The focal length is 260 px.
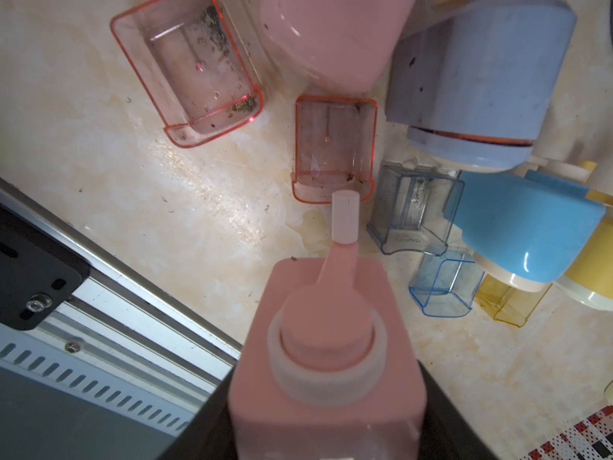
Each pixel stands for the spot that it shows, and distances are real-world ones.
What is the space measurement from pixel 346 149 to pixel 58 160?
188 mm

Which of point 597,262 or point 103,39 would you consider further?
point 597,262

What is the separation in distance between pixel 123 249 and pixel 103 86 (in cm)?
10.4

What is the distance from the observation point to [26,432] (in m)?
0.268

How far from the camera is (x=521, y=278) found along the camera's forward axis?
0.547ft

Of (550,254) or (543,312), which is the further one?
(543,312)

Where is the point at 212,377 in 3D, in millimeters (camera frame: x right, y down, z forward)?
(-95, 142, 276)

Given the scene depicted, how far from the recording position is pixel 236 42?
0.522 feet

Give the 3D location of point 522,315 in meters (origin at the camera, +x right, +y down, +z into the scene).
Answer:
(0.229, 0.084, 0.256)

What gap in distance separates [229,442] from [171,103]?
0.171m

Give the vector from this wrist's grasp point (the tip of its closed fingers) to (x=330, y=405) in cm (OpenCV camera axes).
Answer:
(-0.1, -0.6, -2.7)

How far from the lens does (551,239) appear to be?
0.494 feet

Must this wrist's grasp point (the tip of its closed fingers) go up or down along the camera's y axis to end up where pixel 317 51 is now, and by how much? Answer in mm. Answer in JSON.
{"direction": "up", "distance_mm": 114}

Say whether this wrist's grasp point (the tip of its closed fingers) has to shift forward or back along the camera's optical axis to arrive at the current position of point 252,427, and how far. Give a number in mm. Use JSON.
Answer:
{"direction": "back", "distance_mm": 27}

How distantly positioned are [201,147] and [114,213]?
0.077 metres

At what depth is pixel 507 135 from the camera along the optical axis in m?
0.109

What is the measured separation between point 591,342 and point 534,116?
17.98 inches

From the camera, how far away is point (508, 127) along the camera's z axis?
0.108 m

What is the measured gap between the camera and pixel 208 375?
0.900 ft

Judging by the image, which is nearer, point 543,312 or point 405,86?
point 405,86

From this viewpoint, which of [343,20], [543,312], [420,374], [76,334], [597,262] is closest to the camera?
[420,374]

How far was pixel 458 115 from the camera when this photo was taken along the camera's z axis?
4.52 inches

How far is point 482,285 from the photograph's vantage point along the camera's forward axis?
0.883ft

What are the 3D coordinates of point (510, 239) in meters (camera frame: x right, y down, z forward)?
(0.137, 0.006, 0.163)

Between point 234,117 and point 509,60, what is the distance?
151mm

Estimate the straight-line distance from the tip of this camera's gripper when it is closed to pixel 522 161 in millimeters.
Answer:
129

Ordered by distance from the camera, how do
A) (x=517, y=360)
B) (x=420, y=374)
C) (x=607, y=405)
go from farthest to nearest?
(x=607, y=405) → (x=517, y=360) → (x=420, y=374)
